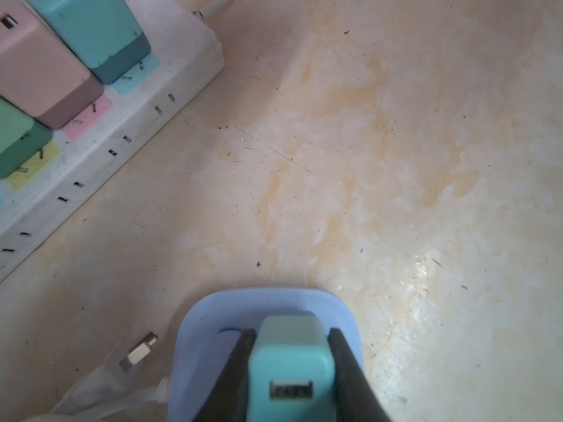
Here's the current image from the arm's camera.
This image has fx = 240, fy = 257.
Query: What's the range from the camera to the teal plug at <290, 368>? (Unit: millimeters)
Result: Somewhere near 69 millimeters.
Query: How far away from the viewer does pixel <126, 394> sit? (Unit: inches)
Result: Pixel <126, 394> sits about 5.8 inches away.
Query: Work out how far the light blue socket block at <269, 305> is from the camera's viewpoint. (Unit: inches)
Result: The camera is 5.8 inches from the light blue socket block at <269, 305>.
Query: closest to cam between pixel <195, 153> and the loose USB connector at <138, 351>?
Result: Should be the loose USB connector at <138, 351>.
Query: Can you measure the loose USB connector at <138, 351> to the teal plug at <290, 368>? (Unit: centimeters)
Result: Somewhere around 13.0 centimeters.
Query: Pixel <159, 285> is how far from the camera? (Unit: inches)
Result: I'd say 6.4 inches.
